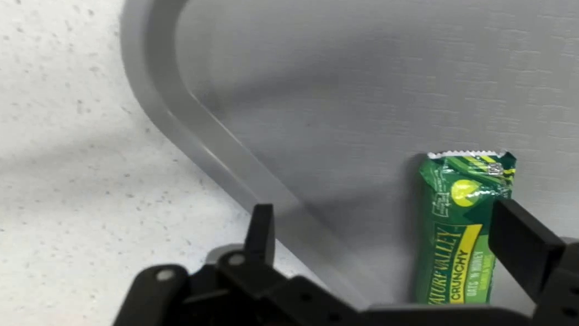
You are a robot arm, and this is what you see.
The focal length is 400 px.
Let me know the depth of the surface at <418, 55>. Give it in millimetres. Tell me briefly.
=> The z-distance from the camera to the surface at <418, 55> is 196 mm.
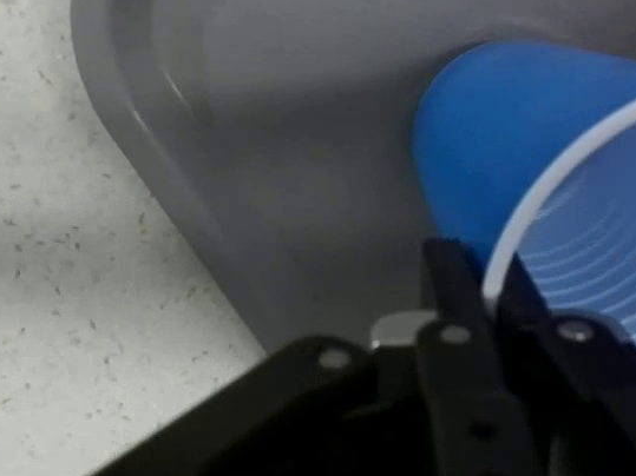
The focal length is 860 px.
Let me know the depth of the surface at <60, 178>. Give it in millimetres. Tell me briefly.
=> The z-distance from the camera to the surface at <60, 178> is 282 mm.
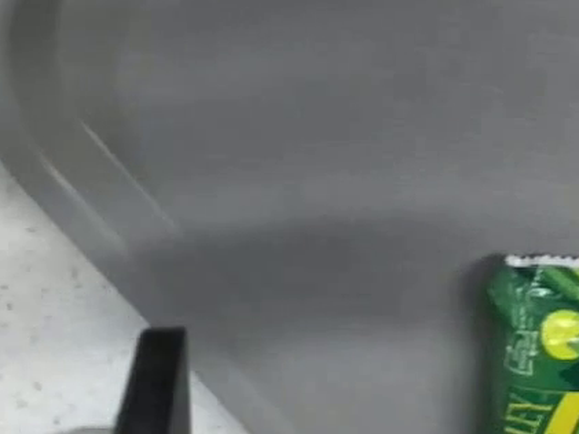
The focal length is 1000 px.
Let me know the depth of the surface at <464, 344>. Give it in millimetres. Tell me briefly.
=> The z-distance from the camera to the surface at <464, 344> is 310 mm.
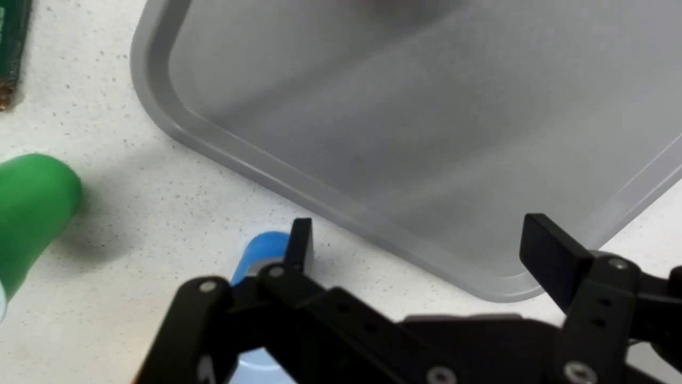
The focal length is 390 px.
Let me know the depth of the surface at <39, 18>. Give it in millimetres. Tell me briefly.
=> The z-distance from the camera to the surface at <39, 18> is 263 mm.
